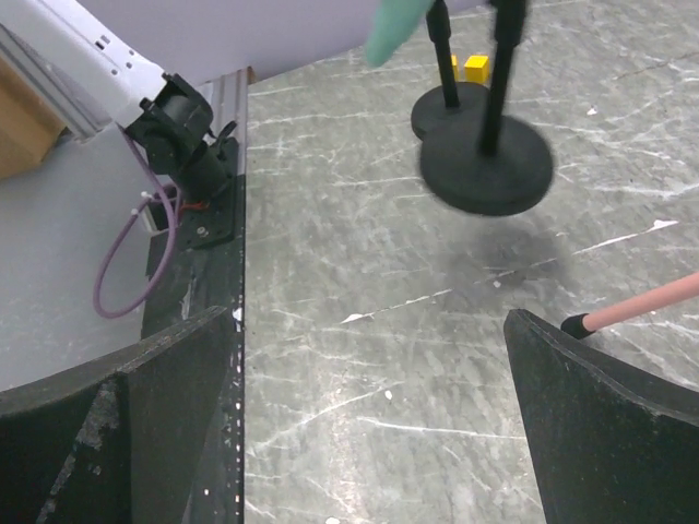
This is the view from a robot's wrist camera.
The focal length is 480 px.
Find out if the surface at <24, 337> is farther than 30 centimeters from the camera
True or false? True
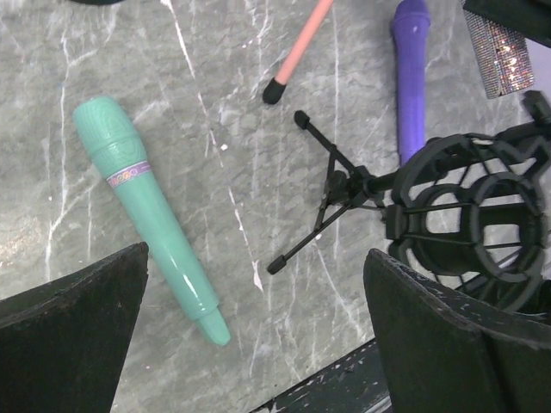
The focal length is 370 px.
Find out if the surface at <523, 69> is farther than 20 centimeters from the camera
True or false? True
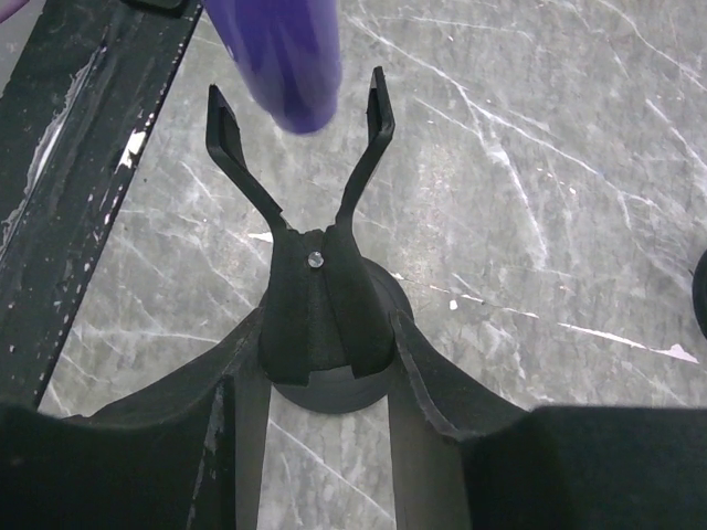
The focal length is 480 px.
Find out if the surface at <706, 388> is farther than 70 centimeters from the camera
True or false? False
